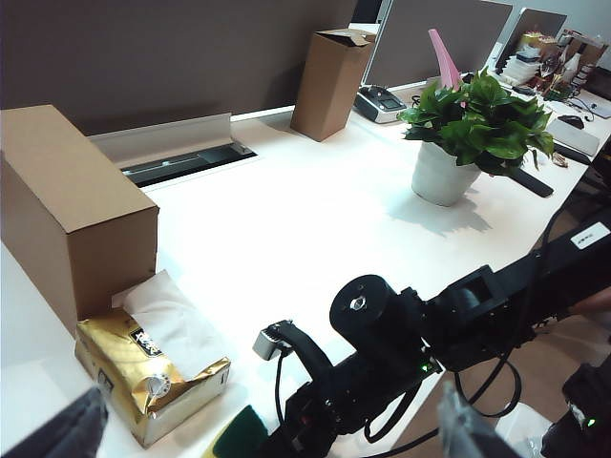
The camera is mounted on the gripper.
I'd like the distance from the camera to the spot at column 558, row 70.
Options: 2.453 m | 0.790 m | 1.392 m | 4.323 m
2.453 m

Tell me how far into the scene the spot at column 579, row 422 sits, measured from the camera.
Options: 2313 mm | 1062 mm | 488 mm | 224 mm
488 mm

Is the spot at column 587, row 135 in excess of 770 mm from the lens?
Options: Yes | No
Yes

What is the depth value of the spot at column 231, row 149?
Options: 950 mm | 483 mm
950 mm

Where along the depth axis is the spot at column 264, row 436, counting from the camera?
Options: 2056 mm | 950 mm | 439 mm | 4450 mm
439 mm

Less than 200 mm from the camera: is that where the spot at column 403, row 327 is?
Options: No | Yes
No

